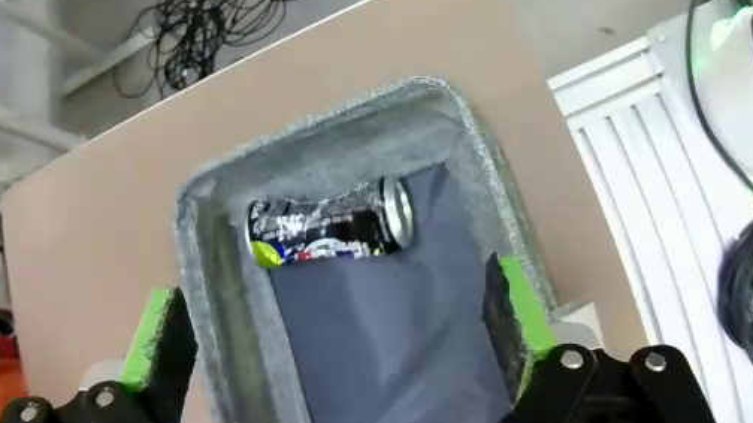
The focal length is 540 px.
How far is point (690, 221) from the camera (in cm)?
41.8
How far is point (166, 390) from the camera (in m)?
0.111
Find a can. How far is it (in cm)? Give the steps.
Position in the image: (360, 223)
Edges: (246, 240), (411, 211)
Size in pixels = sqrt((411 - 246)^2 + (240 - 211)^2) = 168 px
Actual size ≈ 12.3 cm
Distance from the camera = focal length * actual size / size in pixels = 540 * 12.3 / 168 = 39.5 cm
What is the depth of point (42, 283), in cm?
53.5
